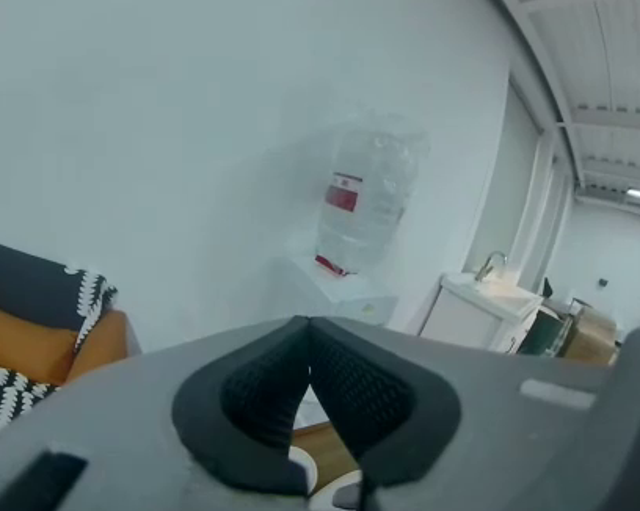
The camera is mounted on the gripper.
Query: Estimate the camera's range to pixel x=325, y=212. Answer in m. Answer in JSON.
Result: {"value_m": 0.729}
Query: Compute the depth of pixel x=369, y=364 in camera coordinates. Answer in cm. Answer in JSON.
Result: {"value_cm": 8.3}
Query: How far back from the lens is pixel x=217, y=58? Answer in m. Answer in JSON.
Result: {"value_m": 0.496}
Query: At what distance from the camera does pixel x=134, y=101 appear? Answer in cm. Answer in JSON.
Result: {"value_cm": 45.2}
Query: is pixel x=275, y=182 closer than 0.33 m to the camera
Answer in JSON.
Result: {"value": false}
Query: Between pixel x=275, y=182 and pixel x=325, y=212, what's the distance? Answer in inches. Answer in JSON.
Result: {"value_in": 7.6}
